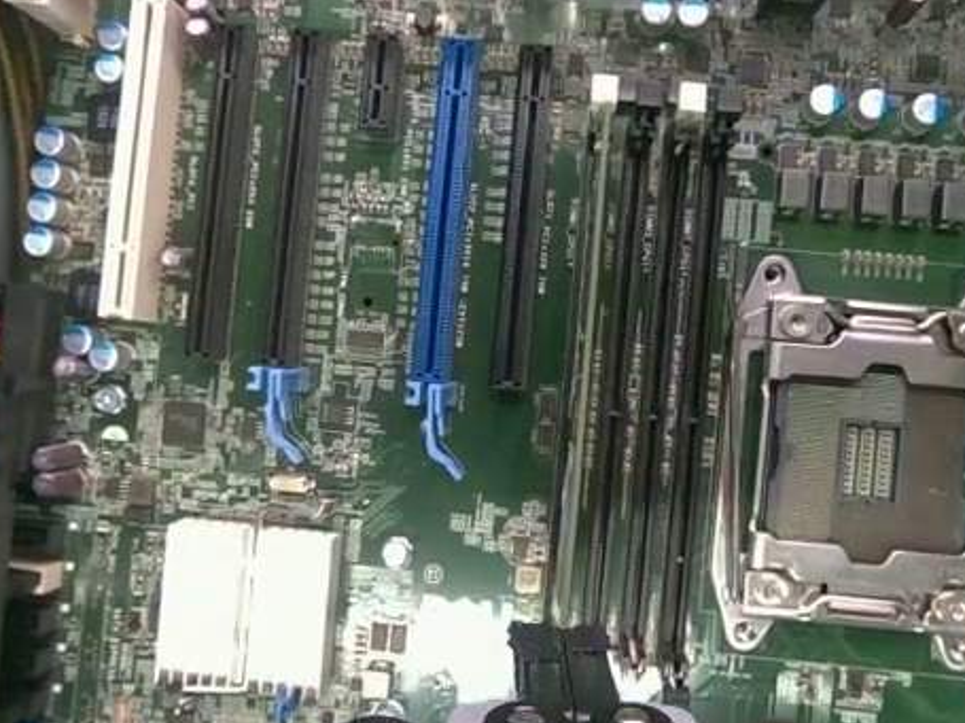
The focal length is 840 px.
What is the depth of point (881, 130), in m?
0.22
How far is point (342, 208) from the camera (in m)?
0.23
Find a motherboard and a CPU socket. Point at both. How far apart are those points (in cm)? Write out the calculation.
Motherboard: at (609, 253), depth ≈ 22.4 cm
CPU socket: at (872, 497), depth ≈ 21.8 cm
Difference across the image ≈ 9.4 cm
Depth difference = 22.4 - 21.8 = 0.6 cm
Straight-line distance = √(difference across the image² + depth difference²) = √(9.4² + 0.6²) = 9.4 cm
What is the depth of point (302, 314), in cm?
22.8
